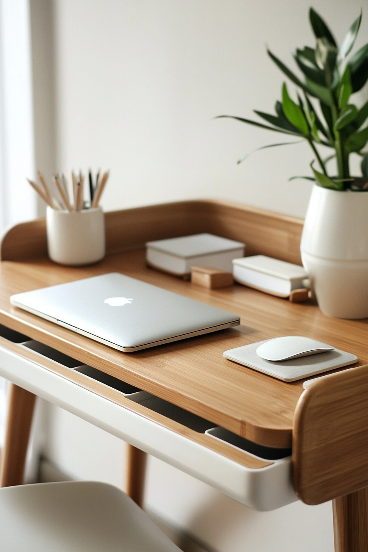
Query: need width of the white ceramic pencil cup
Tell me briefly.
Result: 0.09 m, roughly.
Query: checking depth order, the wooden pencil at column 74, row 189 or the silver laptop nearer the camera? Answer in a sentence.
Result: The silver laptop is in front.
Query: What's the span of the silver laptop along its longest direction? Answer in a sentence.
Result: It's about 0.32 m long.
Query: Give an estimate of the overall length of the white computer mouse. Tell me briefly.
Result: Probably 0.10 m.
